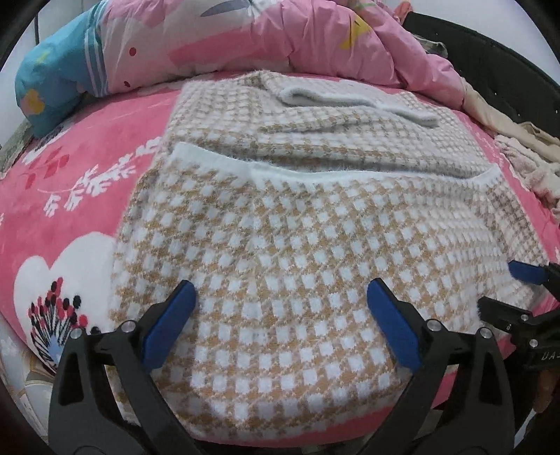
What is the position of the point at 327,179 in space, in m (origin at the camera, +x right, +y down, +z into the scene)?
(0.033, -0.033, 0.154)

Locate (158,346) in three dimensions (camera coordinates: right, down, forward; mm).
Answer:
(-51, 50, 67)

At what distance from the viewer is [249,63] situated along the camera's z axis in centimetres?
36.8

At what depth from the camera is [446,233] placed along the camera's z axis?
0.123m

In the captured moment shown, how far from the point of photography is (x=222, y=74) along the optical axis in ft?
1.249

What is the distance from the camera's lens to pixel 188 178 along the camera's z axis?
0.444ft

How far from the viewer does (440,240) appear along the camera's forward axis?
0.389ft

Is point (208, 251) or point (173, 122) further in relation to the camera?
point (173, 122)

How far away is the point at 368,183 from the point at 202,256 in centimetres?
12.3

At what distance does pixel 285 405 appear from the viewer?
7.3 centimetres

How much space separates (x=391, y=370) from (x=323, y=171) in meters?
0.141

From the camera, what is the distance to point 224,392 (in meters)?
0.077

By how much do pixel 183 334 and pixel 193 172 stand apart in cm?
10.3

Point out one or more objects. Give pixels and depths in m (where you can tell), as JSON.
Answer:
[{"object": "tan-and-white checked knit sweater", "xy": [298, 245], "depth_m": 0.132}, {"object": "white hem band", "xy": [315, 177]}, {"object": "pink floral bedsheet", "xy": [70, 182]}, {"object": "bunched pink quilt", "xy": [280, 39], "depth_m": 0.317}, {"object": "blue pillow", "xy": [53, 81]}]

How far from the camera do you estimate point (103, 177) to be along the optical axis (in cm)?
17.7

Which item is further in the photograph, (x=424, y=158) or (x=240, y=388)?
(x=424, y=158)

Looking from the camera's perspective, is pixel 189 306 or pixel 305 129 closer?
pixel 189 306

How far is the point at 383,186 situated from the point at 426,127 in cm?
19.4
